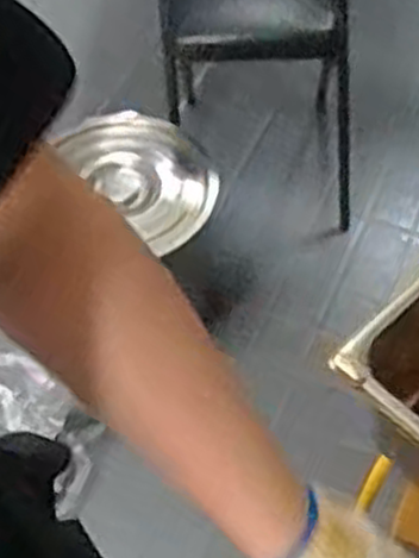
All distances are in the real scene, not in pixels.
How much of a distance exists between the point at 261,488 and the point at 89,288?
14.1cm

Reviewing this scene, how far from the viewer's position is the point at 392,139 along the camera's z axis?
6.217 feet

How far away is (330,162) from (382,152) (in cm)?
12.4

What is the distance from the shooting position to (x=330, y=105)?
72.42 inches

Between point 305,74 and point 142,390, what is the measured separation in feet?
4.738

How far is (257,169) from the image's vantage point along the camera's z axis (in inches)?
73.00

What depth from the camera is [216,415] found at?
49.5cm

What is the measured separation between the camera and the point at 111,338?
0.485 m

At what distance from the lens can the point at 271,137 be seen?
185.9cm

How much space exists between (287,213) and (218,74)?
319mm

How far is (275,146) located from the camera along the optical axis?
1857 mm

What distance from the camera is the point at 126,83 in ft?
5.768

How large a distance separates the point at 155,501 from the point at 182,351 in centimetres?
105.6

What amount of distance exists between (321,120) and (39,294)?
1429mm

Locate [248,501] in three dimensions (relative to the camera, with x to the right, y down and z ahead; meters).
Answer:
(0.021, 0.122, 0.492)

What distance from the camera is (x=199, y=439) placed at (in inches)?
19.37

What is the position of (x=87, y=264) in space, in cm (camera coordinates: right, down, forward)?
(-6.2, -0.7, 48.3)

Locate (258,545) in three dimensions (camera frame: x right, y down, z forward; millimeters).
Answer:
(27, 147, 492)
